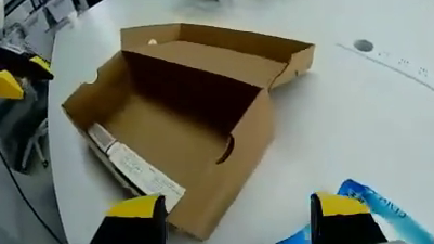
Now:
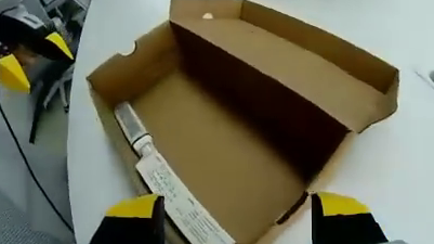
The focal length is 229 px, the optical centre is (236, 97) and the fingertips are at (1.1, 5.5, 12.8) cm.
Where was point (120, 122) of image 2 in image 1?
[94, 138]
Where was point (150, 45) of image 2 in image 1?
[109, 72]
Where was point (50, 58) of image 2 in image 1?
[34, 81]
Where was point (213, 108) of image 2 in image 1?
[166, 114]
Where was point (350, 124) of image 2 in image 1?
[261, 84]
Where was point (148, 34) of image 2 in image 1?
[106, 63]
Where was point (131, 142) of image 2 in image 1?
[104, 150]
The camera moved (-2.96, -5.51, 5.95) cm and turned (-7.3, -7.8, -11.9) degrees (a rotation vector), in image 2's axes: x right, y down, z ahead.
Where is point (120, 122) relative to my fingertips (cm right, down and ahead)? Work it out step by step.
In image 1: (94, 138)
Lens distortion: noticeable, but triangulation still works here
Without the rotation = (94, 138) rotated by (7.3, 7.8, 11.9) degrees = (133, 82)
Shift in y = 82 − 122 = -40 px
Pixels from centre = 82 − 97 = -15 px
Depth = (focal length × move down − pixels from centre × move ahead) / shift = (229 × (-5.51) − (-15) × 5.95) / (-40) = (-1261.79 − (-89.25)) / (-40) = -1172.54 / (-40) = 29.3 cm
Right of the camera ≈ -16.5 cm
Down from the camera ≈ 3.4 cm
Offset = (right, down, depth) − fingertips = (-16.5, 3.4, 29.3) − (1.1, 5.5, 12.8) = (-17.6, -2.1, 16.5) cm
Between the fingers? no
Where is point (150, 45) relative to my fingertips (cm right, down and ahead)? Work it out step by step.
In image 1: (109, 72)
Lens distortion: too large to triangulate
Depth ≈ 31.5 cm
Right of the camera ≈ -12.7 cm
Down from the camera ≈ -7.7 cm
Offset = (right, down, depth) − fingertips = (-12.7, -7.7, 31.5) − (1.1, 5.5, 12.8) = (-13.8, -13.2, 18.7) cm
Between the fingers? no
